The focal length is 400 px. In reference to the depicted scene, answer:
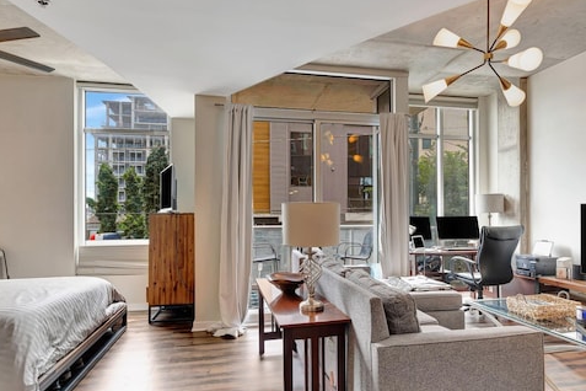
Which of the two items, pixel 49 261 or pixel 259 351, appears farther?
pixel 49 261

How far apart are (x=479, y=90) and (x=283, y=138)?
10.3 feet

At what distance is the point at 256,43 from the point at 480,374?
2571 mm

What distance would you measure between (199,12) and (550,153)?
4.54m

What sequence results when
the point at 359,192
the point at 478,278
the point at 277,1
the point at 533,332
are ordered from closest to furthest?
the point at 533,332 < the point at 277,1 < the point at 478,278 < the point at 359,192

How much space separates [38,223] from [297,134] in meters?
3.42

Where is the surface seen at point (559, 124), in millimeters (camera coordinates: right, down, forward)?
(3269, -862, 4734)

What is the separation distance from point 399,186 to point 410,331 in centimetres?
294

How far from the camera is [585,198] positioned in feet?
14.3

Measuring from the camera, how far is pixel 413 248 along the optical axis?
519 cm

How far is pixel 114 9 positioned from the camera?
2.46 meters

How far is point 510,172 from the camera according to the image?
216 inches

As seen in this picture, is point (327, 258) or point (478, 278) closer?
point (327, 258)

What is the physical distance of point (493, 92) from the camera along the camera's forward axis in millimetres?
5873

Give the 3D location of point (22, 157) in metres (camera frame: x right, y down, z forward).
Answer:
(-3.34, -0.46, 5.10)

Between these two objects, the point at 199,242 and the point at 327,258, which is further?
the point at 199,242

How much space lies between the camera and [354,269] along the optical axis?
8.65 feet

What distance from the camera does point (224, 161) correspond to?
4386 mm

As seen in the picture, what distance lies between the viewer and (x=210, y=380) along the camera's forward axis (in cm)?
300

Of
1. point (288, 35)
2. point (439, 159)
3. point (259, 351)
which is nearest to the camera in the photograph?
point (288, 35)

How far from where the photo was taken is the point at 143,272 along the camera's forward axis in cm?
529

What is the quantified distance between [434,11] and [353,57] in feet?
6.99

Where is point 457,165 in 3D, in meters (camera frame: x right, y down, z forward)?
(2.58, -0.47, 6.10)
